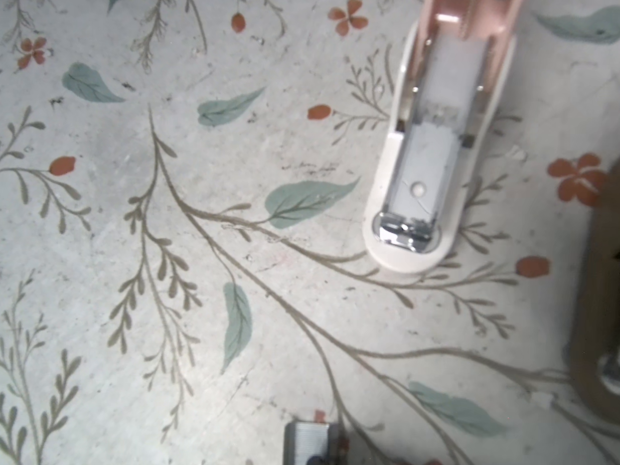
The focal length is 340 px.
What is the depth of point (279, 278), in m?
0.110
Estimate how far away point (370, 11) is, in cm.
12.1
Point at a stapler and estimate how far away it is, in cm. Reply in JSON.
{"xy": [461, 42], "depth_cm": 9.0}
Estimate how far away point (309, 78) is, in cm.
12.0
